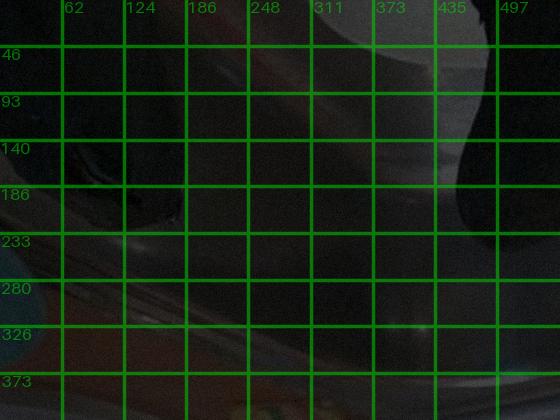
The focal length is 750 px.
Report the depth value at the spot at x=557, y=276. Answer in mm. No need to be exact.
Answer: The camera is separated from the spot at x=557, y=276 by 404 mm.
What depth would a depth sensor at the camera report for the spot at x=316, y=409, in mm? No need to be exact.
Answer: The depth of the spot at x=316, y=409 is 455 mm.
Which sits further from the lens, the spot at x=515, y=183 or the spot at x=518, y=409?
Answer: Between the spot at x=518, y=409 and the spot at x=515, y=183, the greater distance from the camera belongs to the spot at x=518, y=409.
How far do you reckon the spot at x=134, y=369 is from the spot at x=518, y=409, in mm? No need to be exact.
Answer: The real-world distance between the spot at x=134, y=369 and the spot at x=518, y=409 is approximately 233 mm.
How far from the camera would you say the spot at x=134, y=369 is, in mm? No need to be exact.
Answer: From where the picture was taken, the spot at x=134, y=369 is about 422 mm away.
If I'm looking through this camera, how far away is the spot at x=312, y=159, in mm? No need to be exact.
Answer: The spot at x=312, y=159 sits 436 mm from the camera.
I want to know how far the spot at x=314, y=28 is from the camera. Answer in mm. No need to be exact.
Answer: As far as I can tell, the spot at x=314, y=28 is 391 mm from the camera.
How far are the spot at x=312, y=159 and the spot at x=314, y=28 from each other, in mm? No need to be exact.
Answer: The estimated distance from the spot at x=314, y=28 to the spot at x=312, y=159 is 79 mm.
